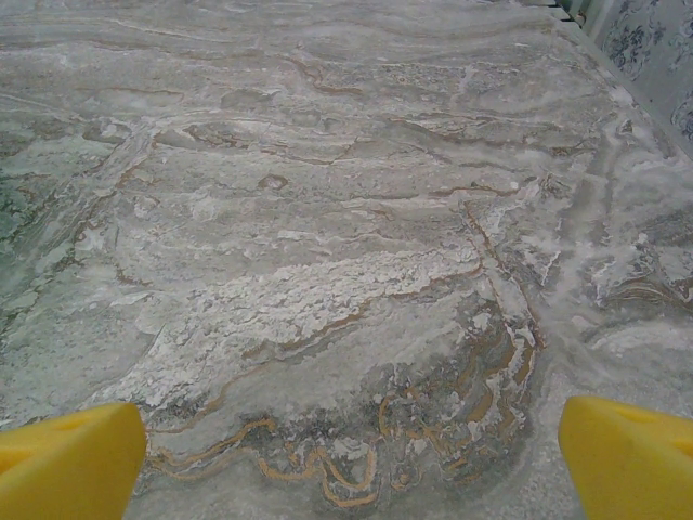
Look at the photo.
(1) How far is point (169, 485) from me, looking through this camera? (Unit: centimeters) Just the number.
Solution: 13.2
(2) What depth does the camera see point (187, 154) at? (Unit: centimeters) Just the number.
Solution: 22.6
(3) Need the closer of point (191, 160) and point (109, 495) to the camera.
Solution: point (109, 495)
(4) What's the range from the camera to point (657, 271)? (Unit: centimeters) Just the number.
Solution: 18.8
(5) Quick one: depth of point (339, 235)? (Unit: centimeters) Just the number.
Solution: 19.5
(6) Camera-to-point (76, 192) range? (Unit: centimeters) Just the number.
Solution: 20.7
